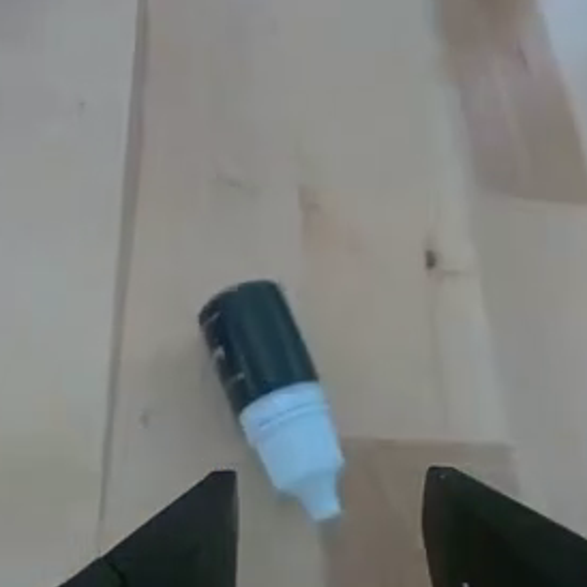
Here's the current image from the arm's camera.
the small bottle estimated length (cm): 5
